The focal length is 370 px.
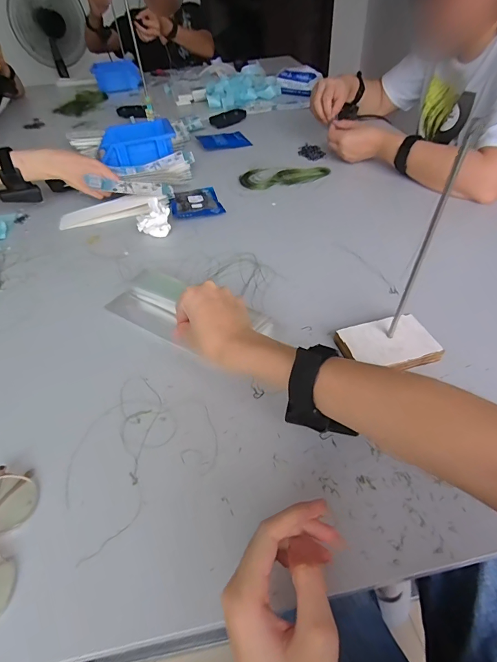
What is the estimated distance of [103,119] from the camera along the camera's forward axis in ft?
3.737

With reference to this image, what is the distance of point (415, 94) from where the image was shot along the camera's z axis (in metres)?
0.957

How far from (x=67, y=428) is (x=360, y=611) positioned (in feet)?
1.252

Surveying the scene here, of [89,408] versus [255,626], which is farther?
[89,408]

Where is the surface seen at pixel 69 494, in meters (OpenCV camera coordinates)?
(-0.166, 0.152, 0.341)

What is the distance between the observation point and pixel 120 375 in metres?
0.440

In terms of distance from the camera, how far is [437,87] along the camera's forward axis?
864mm

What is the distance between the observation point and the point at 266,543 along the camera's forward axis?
0.226 meters

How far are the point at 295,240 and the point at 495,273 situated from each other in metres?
0.365

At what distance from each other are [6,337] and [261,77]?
48.73 inches

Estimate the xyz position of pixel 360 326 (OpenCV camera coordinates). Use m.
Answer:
(0.138, -0.005, 0.452)

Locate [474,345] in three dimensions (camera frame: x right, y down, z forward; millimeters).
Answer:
(446, 29, 727)

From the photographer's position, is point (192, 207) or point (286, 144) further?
point (286, 144)

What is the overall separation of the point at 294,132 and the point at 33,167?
633 millimetres

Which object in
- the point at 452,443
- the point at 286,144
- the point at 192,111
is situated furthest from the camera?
the point at 192,111

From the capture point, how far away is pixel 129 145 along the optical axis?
78.7cm

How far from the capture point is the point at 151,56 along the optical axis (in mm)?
1714

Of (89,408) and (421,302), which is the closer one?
(89,408)

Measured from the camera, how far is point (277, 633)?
0.661 ft

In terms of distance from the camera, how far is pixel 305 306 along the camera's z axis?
510mm

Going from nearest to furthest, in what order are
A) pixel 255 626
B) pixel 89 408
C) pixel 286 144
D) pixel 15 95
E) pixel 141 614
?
pixel 255 626 < pixel 141 614 < pixel 89 408 < pixel 286 144 < pixel 15 95

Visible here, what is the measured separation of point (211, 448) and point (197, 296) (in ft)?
0.499

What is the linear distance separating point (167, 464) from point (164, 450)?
0.016 meters
